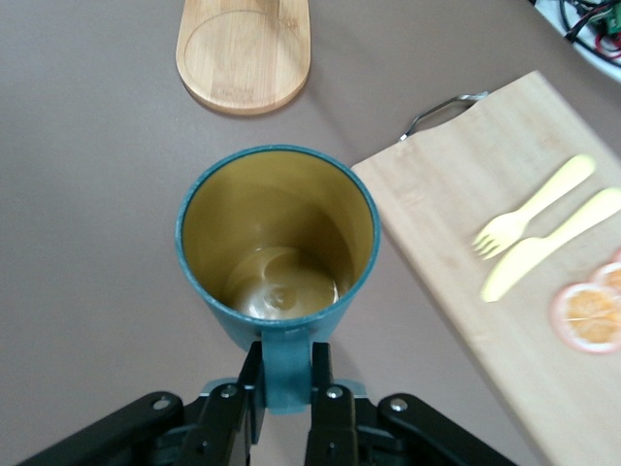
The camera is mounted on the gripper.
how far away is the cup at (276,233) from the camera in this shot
212 millimetres

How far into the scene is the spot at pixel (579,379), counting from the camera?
302 millimetres

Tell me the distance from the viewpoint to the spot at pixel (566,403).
297 millimetres

